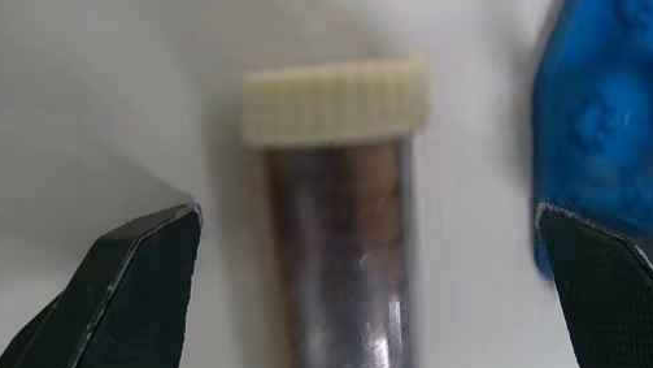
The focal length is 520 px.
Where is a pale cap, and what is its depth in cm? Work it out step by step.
Location: (334, 100)
Opposite edges: (331, 64), (338, 146)
Span in pixels = sqrt((338 - 331)^2 + (146 - 64)^2) = 82 px
Physical span ≈ 1.5 cm
Depth = focal length * physical span / span in pixels = 520 * 1.5 / 82 = 9.5 cm
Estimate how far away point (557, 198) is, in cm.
13.1
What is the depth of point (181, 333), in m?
0.087
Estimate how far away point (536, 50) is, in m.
0.128
